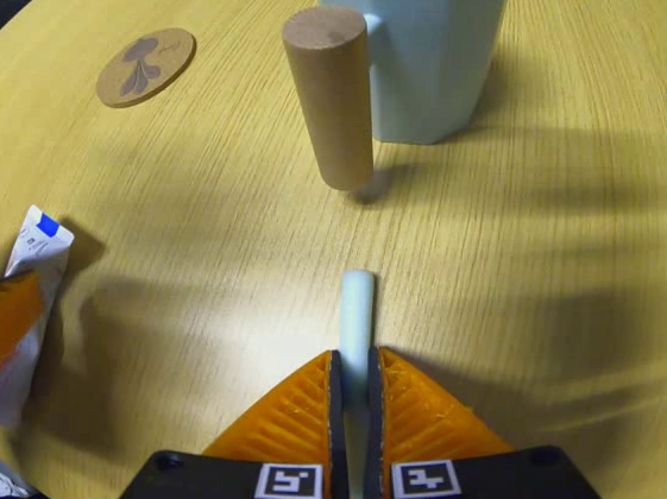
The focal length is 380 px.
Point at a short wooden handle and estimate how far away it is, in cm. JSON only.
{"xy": [325, 29], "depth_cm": 8.7}
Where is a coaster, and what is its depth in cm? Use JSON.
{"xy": [150, 61], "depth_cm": 23.0}
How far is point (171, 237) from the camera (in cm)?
17.7
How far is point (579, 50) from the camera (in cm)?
20.5
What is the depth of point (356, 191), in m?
0.178
